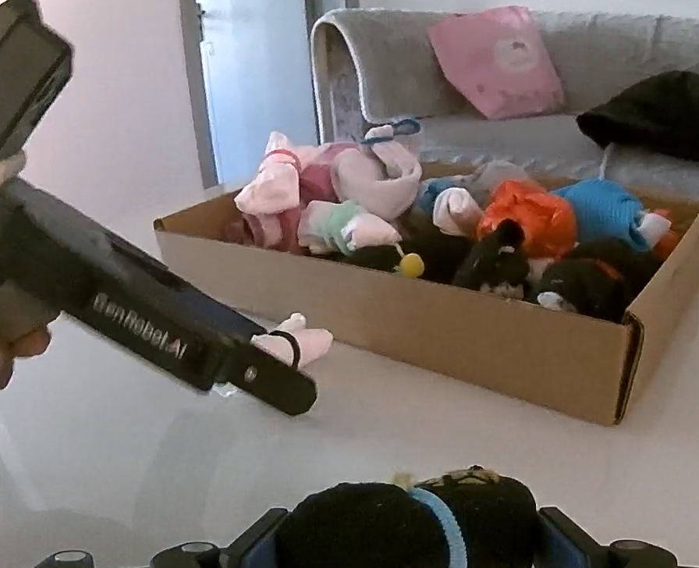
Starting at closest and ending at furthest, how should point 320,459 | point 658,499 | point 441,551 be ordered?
point 441,551 → point 658,499 → point 320,459

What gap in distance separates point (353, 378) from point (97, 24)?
1515mm

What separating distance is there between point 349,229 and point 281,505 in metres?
0.165

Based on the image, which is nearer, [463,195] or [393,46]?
[463,195]

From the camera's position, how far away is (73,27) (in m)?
1.313

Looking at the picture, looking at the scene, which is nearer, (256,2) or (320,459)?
(320,459)

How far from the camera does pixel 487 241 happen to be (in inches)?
10.04

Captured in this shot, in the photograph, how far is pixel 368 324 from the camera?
27.3 cm

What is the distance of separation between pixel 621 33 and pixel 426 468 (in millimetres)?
1671

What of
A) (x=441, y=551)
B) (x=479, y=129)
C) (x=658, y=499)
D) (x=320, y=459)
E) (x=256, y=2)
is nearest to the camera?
(x=441, y=551)

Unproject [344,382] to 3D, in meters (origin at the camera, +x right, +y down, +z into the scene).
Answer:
(-0.002, 0.045, 0.260)

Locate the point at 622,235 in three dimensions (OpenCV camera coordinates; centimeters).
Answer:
(14.1, -2.9, 27.7)

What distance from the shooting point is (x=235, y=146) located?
100.80 inches

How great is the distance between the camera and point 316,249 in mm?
340

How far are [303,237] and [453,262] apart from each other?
9.5 centimetres

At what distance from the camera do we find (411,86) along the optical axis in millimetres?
1518

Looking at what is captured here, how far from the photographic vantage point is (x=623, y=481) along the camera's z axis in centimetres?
17.7

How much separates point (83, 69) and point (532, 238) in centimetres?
147.9

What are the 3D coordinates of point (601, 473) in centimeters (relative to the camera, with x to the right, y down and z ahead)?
(8.9, 6.6, 18.2)

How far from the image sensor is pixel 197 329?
16.7 centimetres

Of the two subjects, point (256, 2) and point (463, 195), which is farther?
point (256, 2)

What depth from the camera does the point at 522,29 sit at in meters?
1.548

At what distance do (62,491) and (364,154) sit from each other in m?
0.257
